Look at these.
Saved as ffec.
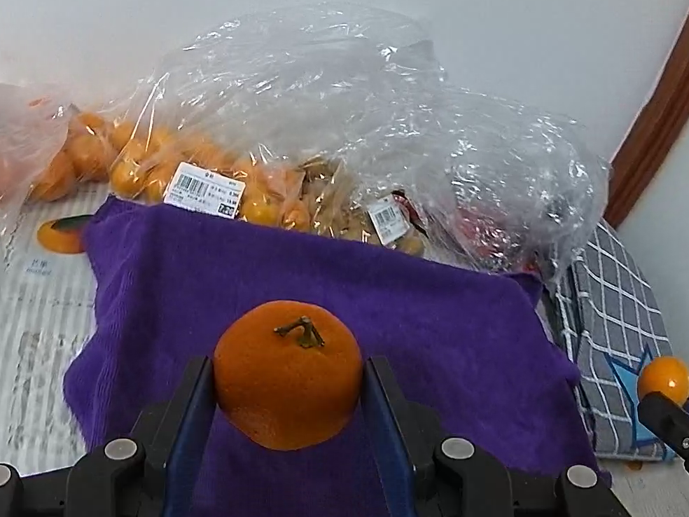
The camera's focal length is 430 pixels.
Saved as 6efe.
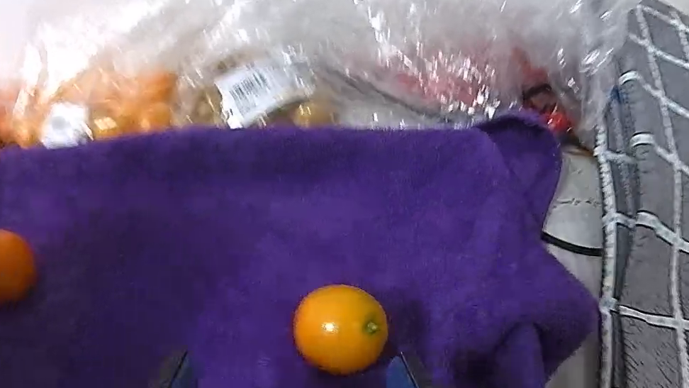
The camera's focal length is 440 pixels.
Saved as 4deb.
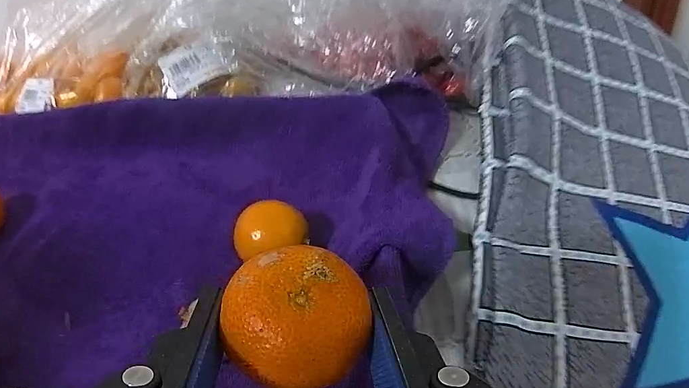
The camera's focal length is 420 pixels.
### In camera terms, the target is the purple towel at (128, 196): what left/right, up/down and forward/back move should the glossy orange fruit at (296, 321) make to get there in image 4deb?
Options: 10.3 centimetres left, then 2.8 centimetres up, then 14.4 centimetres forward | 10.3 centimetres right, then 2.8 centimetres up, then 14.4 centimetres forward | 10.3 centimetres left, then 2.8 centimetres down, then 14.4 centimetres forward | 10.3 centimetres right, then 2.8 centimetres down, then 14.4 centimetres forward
10.3 centimetres left, then 2.8 centimetres up, then 14.4 centimetres forward

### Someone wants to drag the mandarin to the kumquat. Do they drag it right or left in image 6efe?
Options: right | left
right

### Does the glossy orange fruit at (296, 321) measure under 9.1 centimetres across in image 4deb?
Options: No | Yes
Yes

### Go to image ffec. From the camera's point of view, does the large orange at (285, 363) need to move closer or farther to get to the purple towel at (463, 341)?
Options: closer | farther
farther

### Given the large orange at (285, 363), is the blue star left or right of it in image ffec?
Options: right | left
right

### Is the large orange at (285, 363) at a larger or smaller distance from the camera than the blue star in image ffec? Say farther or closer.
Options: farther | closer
closer

